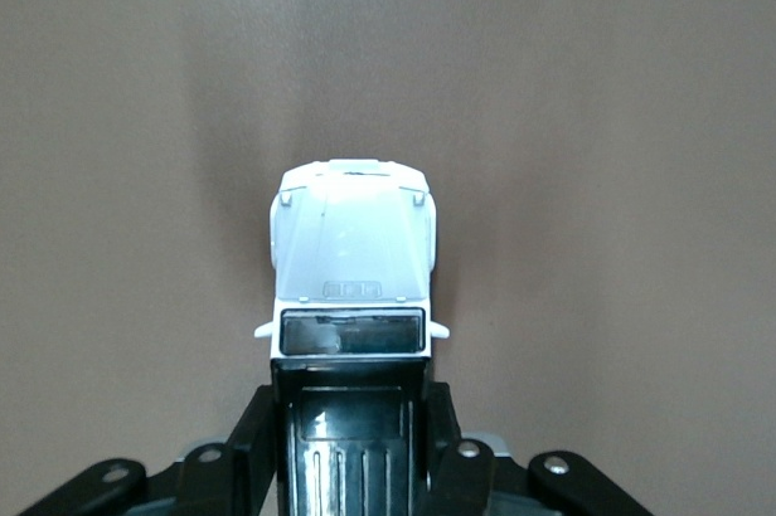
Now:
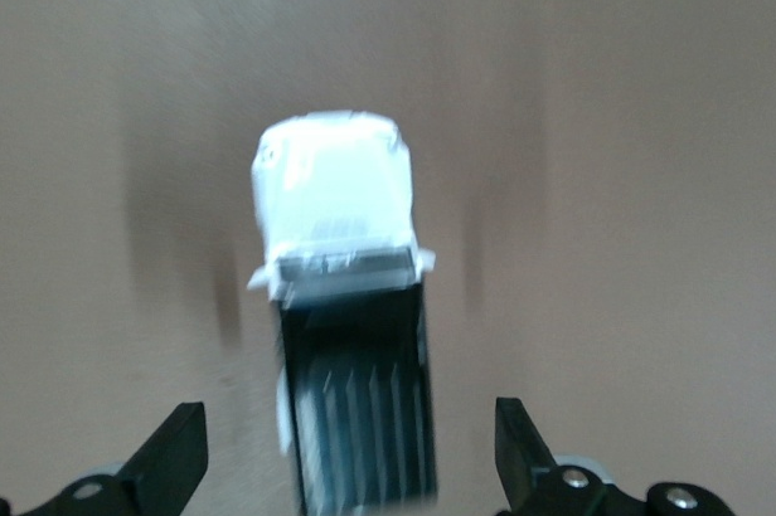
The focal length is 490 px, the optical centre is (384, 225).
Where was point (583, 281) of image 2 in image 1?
out of view
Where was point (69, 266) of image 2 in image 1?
out of view
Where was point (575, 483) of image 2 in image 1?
on the gripper
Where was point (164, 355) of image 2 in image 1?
out of view
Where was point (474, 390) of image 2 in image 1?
out of view
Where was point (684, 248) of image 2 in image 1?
out of view
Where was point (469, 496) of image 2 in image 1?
out of view
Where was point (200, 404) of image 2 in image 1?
on the gripper
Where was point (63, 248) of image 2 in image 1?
out of view
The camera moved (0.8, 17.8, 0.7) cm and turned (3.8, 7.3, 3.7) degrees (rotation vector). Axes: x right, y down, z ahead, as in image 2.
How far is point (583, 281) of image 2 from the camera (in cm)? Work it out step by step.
In image 1: out of view, so can't triangulate
Estimated depth ~ 20.2 cm
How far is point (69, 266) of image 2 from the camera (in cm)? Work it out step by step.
In image 1: out of view, so can't triangulate
Estimated depth ~ 16.9 cm
